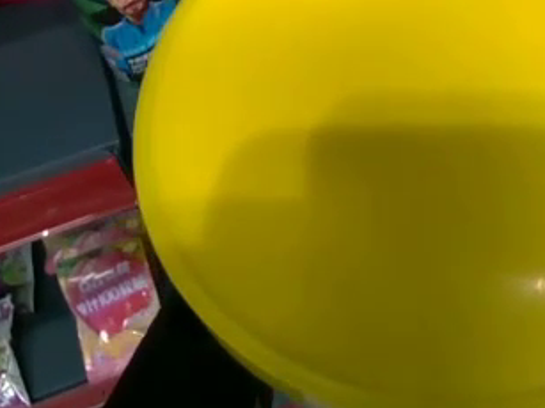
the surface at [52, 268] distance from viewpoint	81.8 cm
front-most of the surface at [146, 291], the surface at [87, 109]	the surface at [87, 109]
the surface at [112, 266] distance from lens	79.4 cm
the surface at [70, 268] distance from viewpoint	80.6 cm
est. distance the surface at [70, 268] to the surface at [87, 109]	41.5 cm
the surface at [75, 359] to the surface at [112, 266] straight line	12.3 cm
